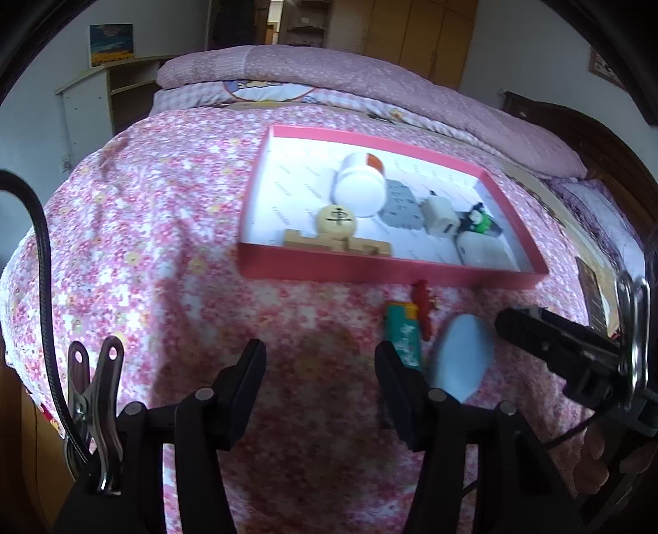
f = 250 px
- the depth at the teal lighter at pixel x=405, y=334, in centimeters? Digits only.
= 14.1
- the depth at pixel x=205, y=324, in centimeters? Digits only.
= 13.1
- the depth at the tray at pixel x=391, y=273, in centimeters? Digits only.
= 15.7
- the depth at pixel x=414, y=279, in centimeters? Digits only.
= 16.3
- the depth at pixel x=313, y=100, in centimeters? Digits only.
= 60.4
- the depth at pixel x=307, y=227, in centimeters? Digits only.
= 18.6
